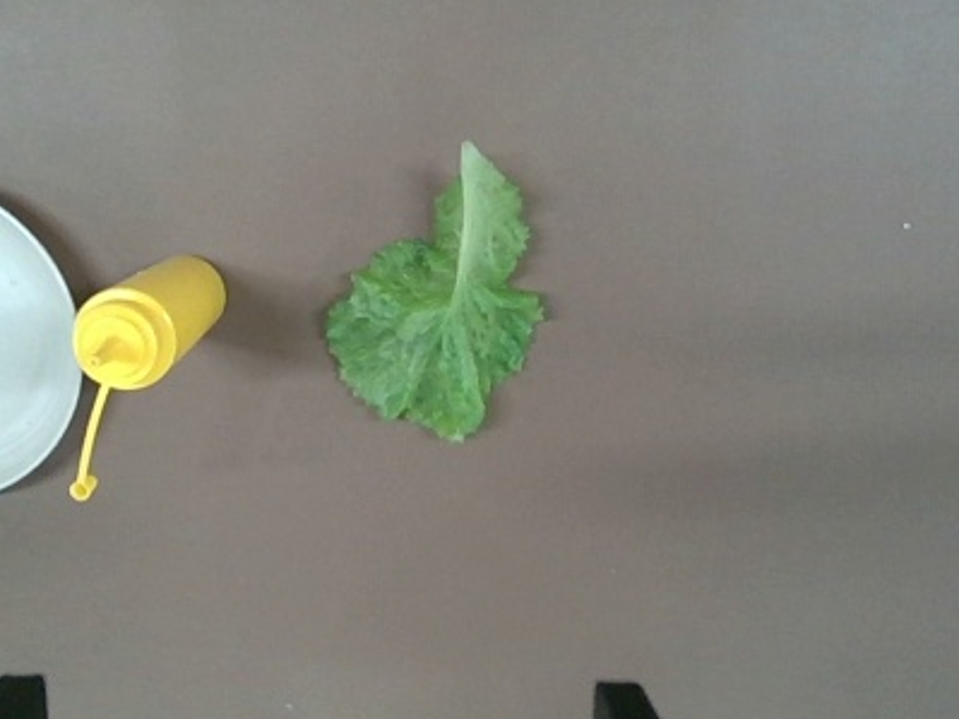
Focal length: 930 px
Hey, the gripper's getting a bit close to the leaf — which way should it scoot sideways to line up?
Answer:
Right.
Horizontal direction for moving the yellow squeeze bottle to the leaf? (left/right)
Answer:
Right.
